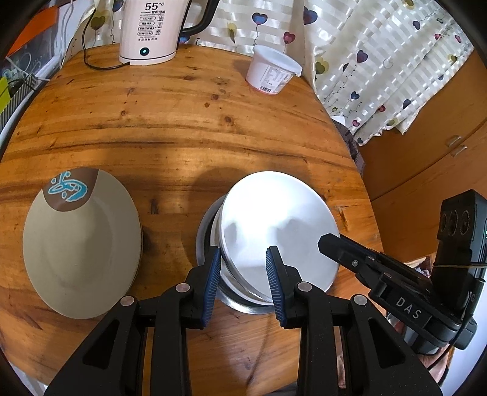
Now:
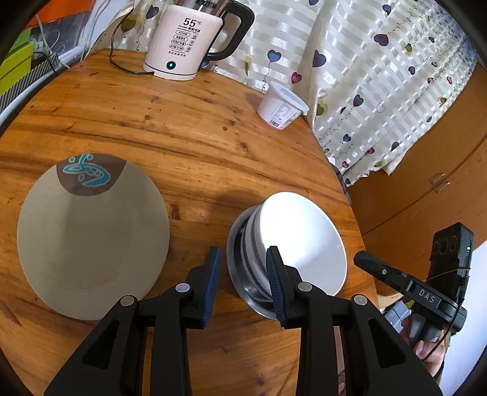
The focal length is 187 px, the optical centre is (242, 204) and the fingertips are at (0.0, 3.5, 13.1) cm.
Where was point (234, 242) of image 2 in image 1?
[206, 231]
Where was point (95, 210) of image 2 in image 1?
[79, 221]
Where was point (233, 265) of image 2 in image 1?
[202, 252]
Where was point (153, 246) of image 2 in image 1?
[128, 248]
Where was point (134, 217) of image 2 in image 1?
[111, 223]
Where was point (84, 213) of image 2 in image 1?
[71, 227]
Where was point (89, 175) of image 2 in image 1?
[70, 190]
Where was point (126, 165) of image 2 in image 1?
[98, 174]
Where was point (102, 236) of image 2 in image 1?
[88, 244]
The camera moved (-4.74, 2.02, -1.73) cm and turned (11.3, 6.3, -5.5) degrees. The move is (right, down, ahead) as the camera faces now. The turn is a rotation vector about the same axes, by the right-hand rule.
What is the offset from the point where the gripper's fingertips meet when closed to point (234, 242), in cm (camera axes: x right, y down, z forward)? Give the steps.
Same point in image 1: (206, 231)
Lens distortion: small
Without the rotation = (206, 231) rotated by (-11.3, -6.3, 5.5) degrees = (177, 267)
Parallax in x = 177 - 234 = -57 px
Pixels from centre = 177 - 242 = -65 px
Depth = (focal length · move right - pixels from centre · move ahead) / parallax = (187 · (-4.74) - (-65) · (-1.73)) / (-57) = (-886.38 - 112.45) / (-57) = -998.83 / (-57) = 17.5 cm
Right of the camera ≈ -0.7 cm
Down from the camera ≈ 3.7 cm
Offset = (right, down, depth) - fingertips = (-0.7, 3.7, 17.5) - (0.0, 3.5, 13.1) = (-0.7, 0.2, 4.4) cm
Between the fingers? no
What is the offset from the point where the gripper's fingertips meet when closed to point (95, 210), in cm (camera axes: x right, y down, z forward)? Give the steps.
Same point in image 1: (79, 221)
Lens distortion: too large to triangulate
Depth by eye ≈ 12.8 cm
Right of the camera ≈ -13.0 cm
Down from the camera ≈ 0.5 cm
Offset = (right, down, depth) - fingertips = (-13.0, 0.5, 12.8) - (0.0, 3.5, 13.1) = (-13.0, -3.0, -0.3) cm
Between the fingers? no
